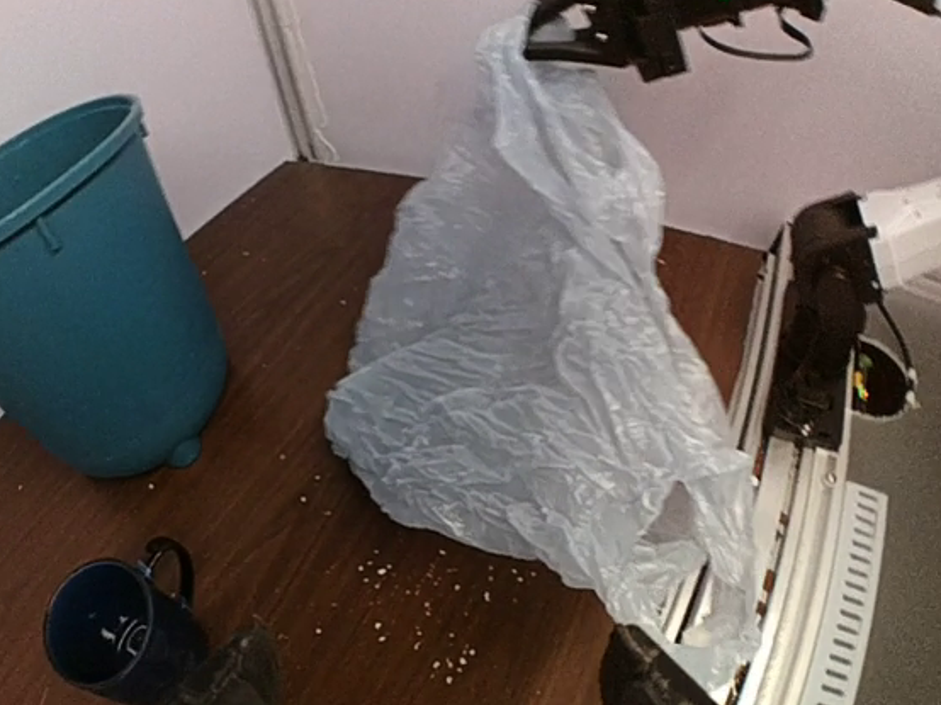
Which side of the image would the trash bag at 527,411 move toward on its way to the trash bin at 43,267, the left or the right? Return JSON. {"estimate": "left"}
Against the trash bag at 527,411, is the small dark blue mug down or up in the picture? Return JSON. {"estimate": "down"}
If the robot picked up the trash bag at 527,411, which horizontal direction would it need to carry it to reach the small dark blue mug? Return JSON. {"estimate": "left"}
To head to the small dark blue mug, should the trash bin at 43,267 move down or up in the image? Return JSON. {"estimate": "down"}
